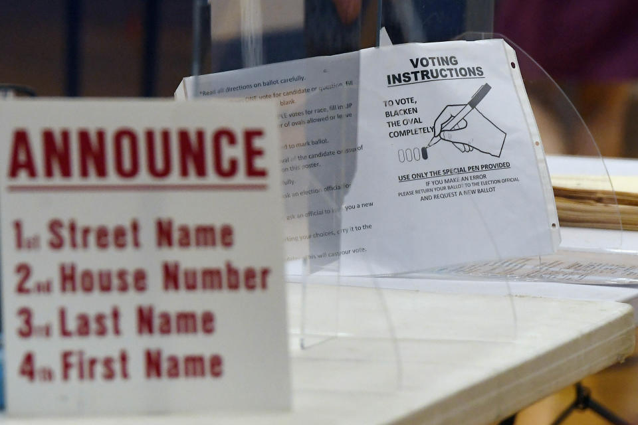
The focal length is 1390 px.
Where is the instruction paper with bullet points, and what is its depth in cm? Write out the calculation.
Position in the image: (404, 156)
Edges: (175, 95), (550, 193)
Apparent size = √((550 − 175)² + (193 − 95)²) = 388 px
Physical size ≈ 40.0 cm
Depth = focal length × physical size / apparent size = 1390 × 40.0 / 388 = 143.3 cm
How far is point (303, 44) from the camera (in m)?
1.365
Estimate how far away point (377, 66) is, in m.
1.444
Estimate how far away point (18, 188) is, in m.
1.049
